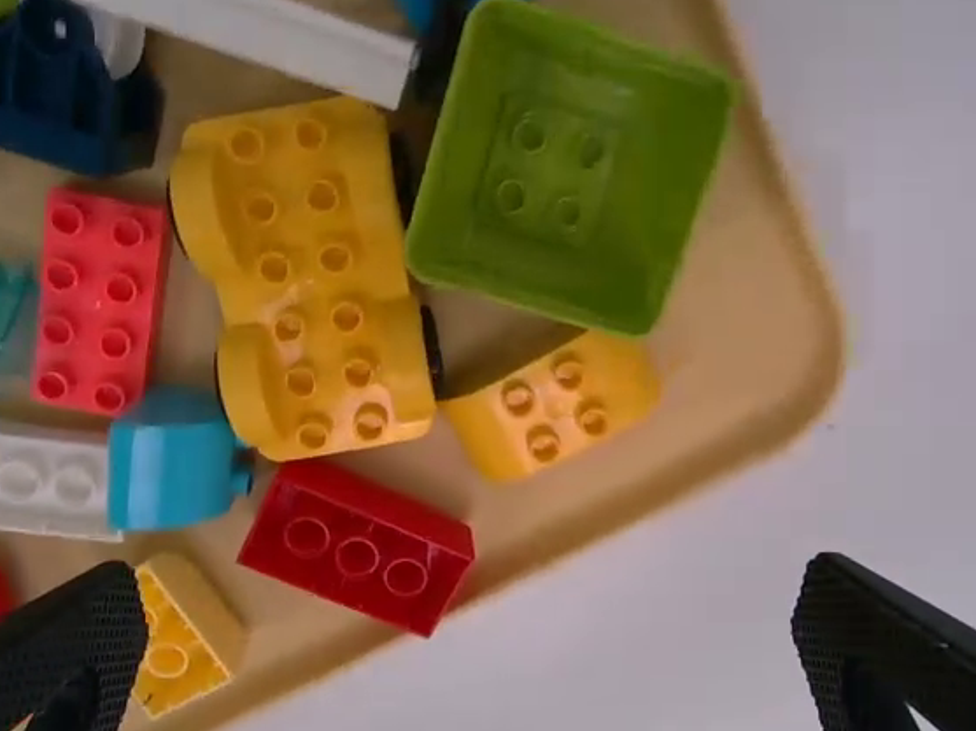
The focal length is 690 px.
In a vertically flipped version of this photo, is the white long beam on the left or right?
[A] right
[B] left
[B]

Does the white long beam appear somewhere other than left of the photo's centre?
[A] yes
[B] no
[B]

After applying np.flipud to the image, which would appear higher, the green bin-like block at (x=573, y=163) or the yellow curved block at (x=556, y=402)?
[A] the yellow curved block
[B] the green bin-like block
[A]

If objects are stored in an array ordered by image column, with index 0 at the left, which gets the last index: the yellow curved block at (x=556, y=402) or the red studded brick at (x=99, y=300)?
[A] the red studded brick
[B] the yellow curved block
[B]

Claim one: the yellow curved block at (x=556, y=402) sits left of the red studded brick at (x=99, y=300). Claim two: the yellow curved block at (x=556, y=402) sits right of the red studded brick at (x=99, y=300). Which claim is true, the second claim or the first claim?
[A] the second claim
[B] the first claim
[A]

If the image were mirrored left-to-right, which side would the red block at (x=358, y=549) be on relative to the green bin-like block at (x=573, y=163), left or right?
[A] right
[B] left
[A]

